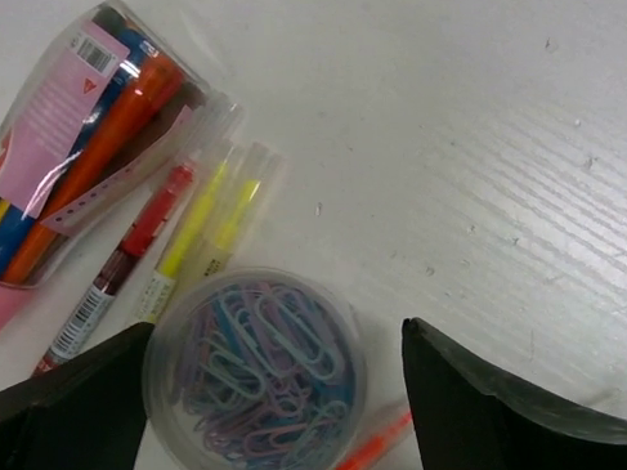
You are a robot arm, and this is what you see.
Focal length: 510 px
### At what distance from the camera does the surface at (x=415, y=285) appear in mm?
174

### At what distance from the camera does the surface at (x=479, y=393) appear in mm?
88

### At what distance from the camera does the surface at (x=581, y=37) appear in mm?
174

### At what distance from the camera does the surface at (x=280, y=213) appear in mm?
183

